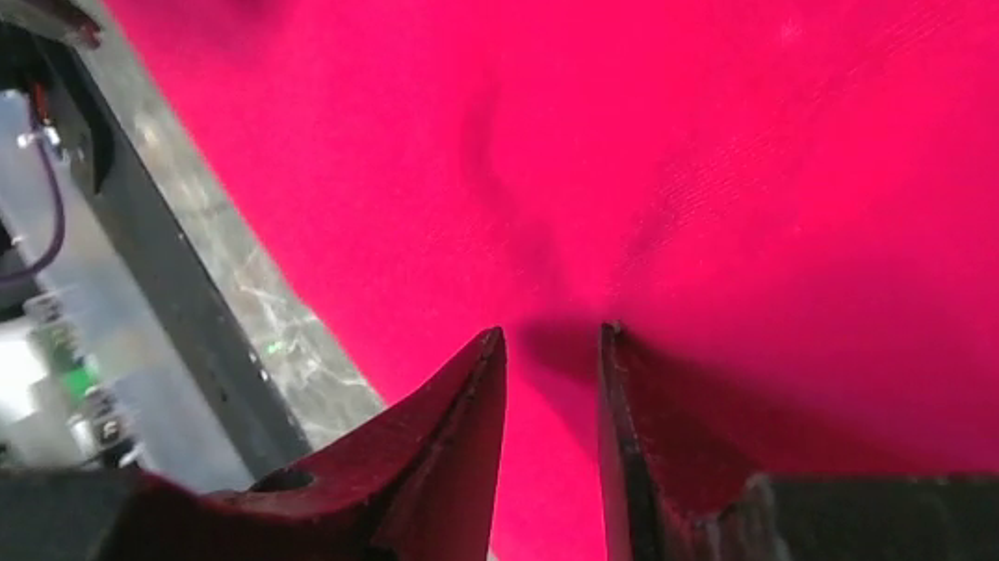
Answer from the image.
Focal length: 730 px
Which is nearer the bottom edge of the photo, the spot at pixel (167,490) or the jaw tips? The spot at pixel (167,490) is closer to the bottom edge than the jaw tips.
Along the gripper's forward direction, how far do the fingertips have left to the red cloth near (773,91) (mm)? About 9 mm, forward only.
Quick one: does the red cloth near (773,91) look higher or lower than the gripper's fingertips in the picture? The red cloth near (773,91) is higher in the picture.
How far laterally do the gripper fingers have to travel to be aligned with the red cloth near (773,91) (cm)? Just about 3.5 cm right.
